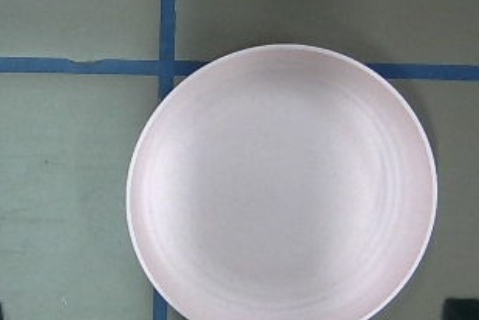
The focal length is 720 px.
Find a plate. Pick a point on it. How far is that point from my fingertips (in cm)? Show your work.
Where the fingertips would meet: at (220, 319), depth ≈ 15.9 cm
Plate: at (281, 194), depth ≈ 48.2 cm
Forward = object depth − fingertip depth = 48.2 − 15.9 = 32.3 cm
Right of the fingertips ≈ 6.4 cm
Down from the fingertips ≈ -0.5 cm
Total distance = √(forward² + right² + down²) = √(32.3² + 6.4² + (-0.5)²) = 32.9 cm
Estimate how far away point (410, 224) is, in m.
0.469
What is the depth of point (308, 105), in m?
0.471
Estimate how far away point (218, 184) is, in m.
0.480
